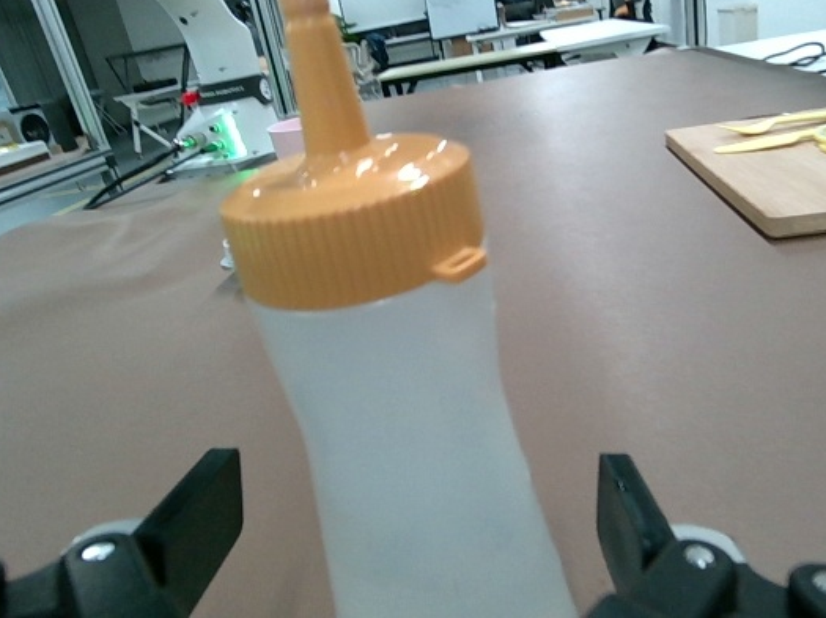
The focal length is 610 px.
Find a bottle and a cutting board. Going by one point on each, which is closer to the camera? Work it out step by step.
Bottle: pixel (354, 236), depth: about 10.2 cm
Cutting board: pixel (792, 192), depth: about 47.0 cm
Compare the depths: 10.2 < 47.0
Closer to the camera: bottle
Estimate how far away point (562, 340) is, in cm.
35.5
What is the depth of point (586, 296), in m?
0.401
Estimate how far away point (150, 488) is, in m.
0.291
